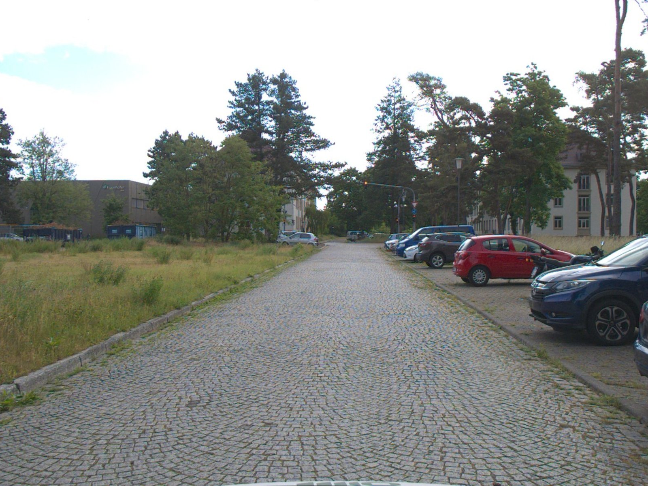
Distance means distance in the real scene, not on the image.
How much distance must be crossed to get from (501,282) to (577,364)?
41.6 feet

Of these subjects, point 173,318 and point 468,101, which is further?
point 468,101

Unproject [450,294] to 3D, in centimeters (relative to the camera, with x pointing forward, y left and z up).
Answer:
(1676, -322, -125)

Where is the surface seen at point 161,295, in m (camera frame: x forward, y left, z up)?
(13.10, 3.26, -1.00)

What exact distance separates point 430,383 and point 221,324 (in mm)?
5193

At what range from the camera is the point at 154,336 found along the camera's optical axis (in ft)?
33.5

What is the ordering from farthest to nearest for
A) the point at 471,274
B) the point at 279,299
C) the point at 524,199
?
1. the point at 524,199
2. the point at 471,274
3. the point at 279,299

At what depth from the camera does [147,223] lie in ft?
190

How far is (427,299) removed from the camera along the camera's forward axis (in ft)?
49.4

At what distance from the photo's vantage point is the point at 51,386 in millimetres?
7102

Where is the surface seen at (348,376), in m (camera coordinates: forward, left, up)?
(7.14, -0.27, -1.39)

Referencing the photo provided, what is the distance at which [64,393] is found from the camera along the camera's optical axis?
21.9 ft

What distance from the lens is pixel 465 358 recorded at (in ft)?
26.5

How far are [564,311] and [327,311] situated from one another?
4657 millimetres

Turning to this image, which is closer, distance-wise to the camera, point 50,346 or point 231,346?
point 50,346

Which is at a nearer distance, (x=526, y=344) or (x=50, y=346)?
(x=50, y=346)

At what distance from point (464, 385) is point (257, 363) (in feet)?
8.08

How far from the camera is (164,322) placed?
11.8m

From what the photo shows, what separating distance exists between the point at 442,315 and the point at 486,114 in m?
52.6

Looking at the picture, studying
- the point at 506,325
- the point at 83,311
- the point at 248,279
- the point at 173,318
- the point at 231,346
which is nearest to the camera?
the point at 231,346

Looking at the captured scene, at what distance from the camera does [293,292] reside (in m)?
17.0

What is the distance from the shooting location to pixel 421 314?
40.6 ft

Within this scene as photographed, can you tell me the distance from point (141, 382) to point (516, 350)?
197 inches
